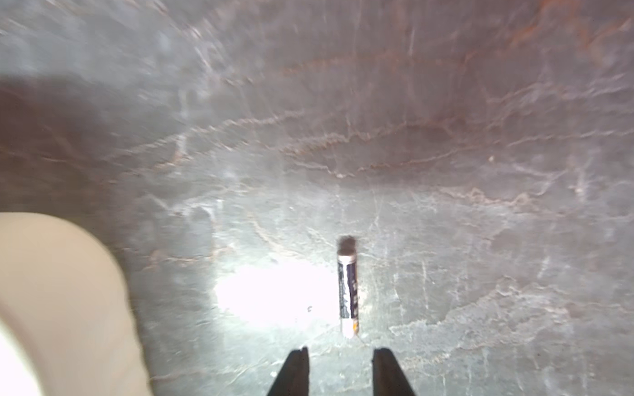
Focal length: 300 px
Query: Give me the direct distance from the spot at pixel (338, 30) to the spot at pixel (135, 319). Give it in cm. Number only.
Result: 17.2
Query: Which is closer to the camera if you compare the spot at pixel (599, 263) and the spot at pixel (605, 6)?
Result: spot at pixel (605, 6)
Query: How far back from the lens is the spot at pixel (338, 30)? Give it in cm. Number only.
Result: 13.2
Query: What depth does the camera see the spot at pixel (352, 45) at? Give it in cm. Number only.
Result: 13.3
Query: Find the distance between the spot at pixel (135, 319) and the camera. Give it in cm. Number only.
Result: 17.1
